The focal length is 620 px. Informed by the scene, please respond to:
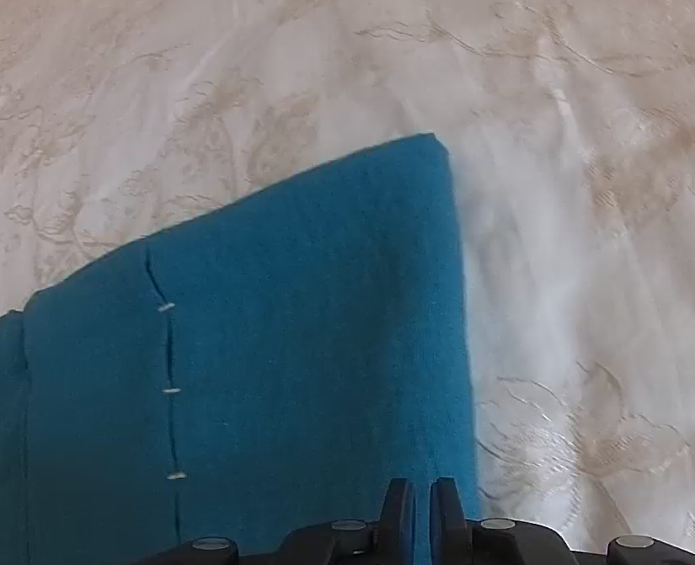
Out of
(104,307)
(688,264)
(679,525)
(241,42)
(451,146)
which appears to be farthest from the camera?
(241,42)

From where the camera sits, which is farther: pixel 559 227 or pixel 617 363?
pixel 559 227

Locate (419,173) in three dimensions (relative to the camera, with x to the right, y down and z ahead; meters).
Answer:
(0.029, -0.045, 0.254)

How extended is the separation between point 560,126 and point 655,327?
0.102 metres

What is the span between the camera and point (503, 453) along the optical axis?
21.6 cm

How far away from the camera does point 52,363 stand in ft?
1.082

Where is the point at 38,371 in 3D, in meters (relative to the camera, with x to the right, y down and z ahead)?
(-0.183, 0.047, 0.335)

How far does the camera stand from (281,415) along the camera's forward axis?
245mm

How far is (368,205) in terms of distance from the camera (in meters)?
0.259

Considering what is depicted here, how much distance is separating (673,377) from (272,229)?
0.178 meters

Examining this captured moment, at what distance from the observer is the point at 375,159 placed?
26.5 centimetres

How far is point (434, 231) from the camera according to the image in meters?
0.243

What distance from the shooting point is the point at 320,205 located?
0.885 feet

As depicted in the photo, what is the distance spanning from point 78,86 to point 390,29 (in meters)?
0.314

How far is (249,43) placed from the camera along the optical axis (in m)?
0.404

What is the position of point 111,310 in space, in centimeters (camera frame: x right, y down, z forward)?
(-12.5, 1.2, 31.5)

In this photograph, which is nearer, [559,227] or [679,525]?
[679,525]

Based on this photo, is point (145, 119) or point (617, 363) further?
point (145, 119)

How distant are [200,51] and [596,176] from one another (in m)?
0.307

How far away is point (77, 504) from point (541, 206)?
263 mm

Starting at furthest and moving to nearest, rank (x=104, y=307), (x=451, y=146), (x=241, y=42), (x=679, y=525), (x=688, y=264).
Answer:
1. (x=241, y=42)
2. (x=104, y=307)
3. (x=451, y=146)
4. (x=688, y=264)
5. (x=679, y=525)

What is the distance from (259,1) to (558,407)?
14.11 inches

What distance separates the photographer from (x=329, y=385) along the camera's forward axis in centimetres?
23.9
